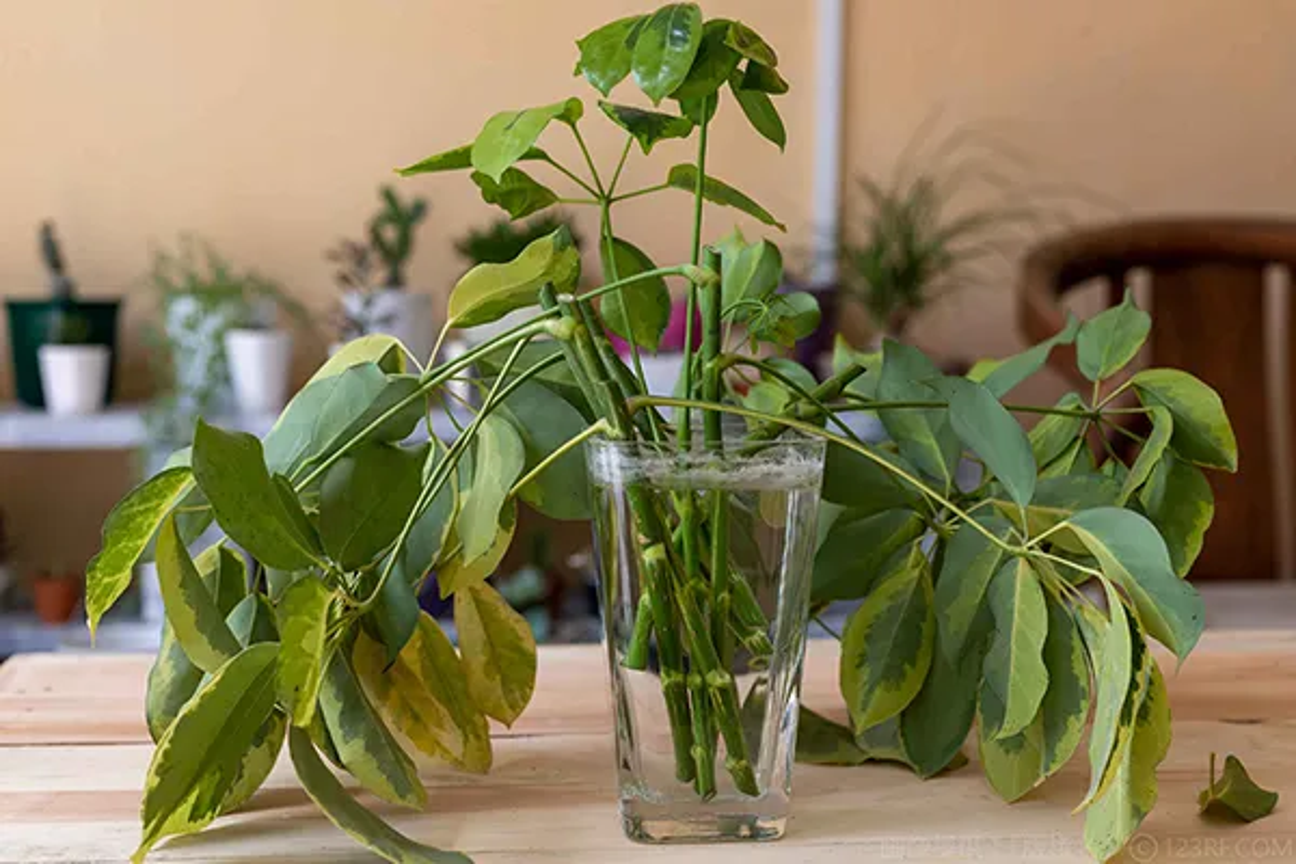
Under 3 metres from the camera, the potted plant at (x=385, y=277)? Yes.
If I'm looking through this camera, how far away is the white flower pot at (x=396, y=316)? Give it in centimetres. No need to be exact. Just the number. 196
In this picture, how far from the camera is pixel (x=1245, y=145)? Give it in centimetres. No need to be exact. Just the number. 221
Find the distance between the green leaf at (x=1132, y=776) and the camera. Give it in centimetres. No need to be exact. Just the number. 85
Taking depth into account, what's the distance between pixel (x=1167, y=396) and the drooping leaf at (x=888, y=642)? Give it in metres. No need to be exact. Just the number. 0.15
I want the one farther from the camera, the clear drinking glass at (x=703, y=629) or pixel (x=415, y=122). pixel (x=415, y=122)
